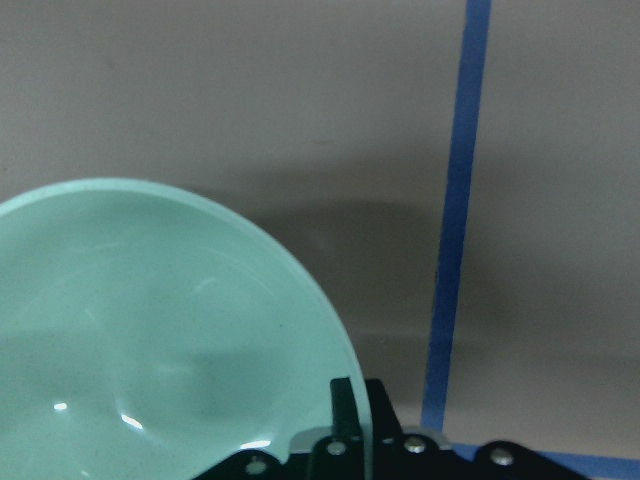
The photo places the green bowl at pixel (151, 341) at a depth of 0.184 m.
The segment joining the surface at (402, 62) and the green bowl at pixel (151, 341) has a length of 0.148 m.
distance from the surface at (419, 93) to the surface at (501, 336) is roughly 0.105 m
